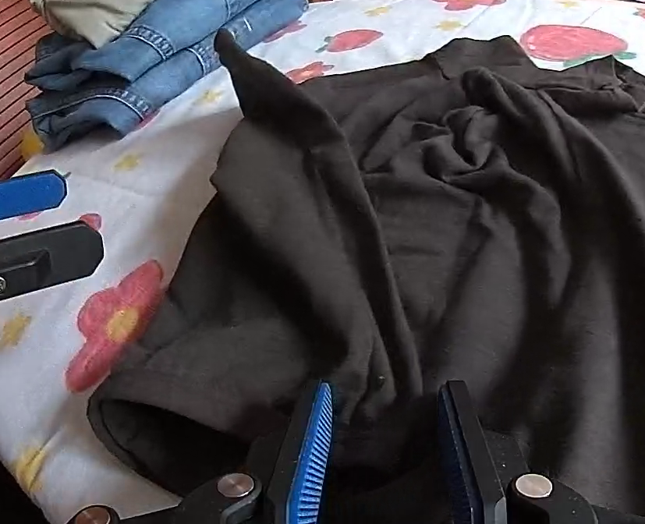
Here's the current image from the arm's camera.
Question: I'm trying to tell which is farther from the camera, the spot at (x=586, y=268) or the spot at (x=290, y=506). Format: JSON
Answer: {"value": "spot at (x=586, y=268)"}

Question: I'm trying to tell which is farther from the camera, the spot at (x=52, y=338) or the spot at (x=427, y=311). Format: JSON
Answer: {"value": "spot at (x=52, y=338)"}

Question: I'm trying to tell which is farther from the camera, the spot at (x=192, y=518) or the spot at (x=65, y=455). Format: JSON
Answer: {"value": "spot at (x=65, y=455)"}

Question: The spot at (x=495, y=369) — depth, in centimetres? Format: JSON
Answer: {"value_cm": 11.5}

